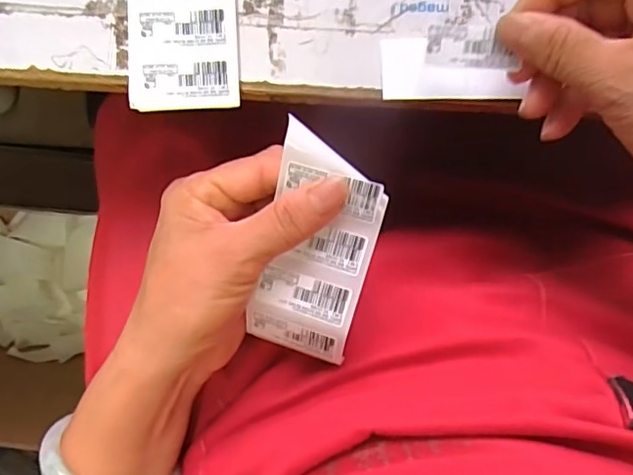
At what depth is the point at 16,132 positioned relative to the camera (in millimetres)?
915

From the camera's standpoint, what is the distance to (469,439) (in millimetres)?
228

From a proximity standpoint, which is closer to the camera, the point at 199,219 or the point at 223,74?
the point at 199,219

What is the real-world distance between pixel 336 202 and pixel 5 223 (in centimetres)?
96.5

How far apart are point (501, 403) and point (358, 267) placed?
0.085 metres

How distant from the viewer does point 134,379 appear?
0.802 ft

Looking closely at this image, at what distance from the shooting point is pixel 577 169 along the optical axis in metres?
0.367

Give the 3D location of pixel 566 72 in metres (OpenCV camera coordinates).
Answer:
(0.105, -0.069, 0.229)

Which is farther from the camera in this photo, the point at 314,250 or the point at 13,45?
the point at 13,45

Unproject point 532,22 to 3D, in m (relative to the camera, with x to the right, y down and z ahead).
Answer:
(0.094, -0.094, 0.237)

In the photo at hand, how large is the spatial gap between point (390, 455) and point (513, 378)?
0.065 m

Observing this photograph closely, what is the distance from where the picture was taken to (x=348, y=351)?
0.287 metres

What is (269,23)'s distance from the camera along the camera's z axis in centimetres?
28.5

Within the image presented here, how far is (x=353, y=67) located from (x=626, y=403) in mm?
203

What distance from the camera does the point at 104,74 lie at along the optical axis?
0.942ft

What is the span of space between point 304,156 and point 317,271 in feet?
0.179

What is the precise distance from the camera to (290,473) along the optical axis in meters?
0.246

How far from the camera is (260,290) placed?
0.870 ft

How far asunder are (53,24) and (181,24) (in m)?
0.070

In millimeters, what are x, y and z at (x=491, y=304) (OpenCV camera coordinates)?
(97, 37, 301)
